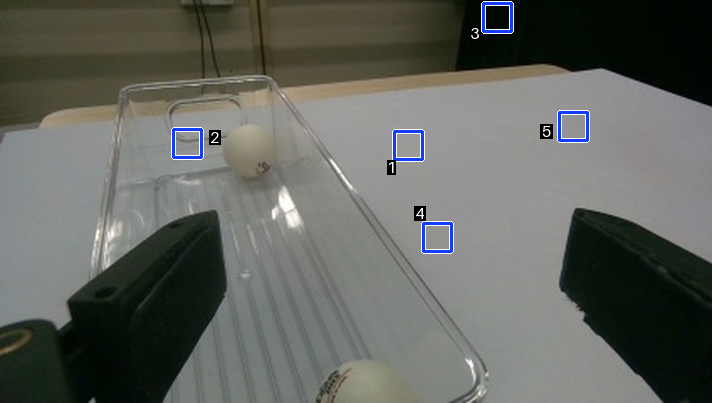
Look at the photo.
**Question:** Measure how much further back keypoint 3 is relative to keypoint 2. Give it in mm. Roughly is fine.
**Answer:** 970

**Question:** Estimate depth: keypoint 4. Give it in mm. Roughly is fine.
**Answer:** 252

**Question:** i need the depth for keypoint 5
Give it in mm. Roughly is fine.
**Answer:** 417

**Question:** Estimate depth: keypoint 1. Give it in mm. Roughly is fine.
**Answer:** 355

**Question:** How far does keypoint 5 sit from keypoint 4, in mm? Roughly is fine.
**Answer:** 278

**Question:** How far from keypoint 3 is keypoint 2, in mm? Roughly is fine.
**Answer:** 1294

